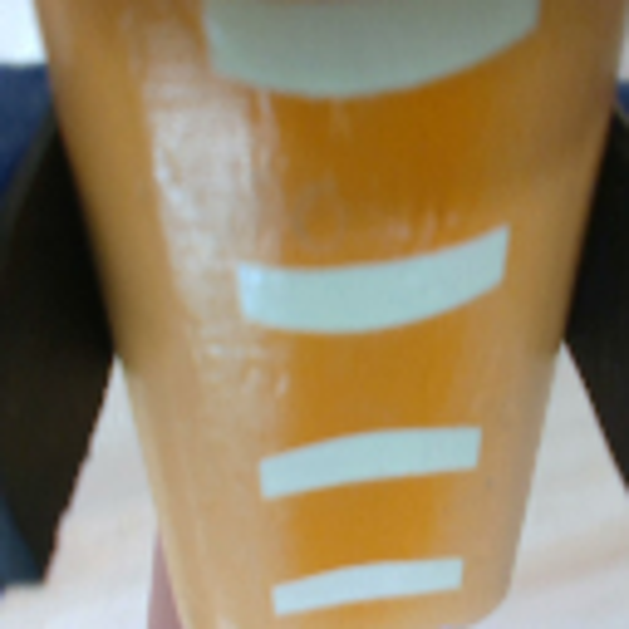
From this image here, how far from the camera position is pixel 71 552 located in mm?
281

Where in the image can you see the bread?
[346,321]
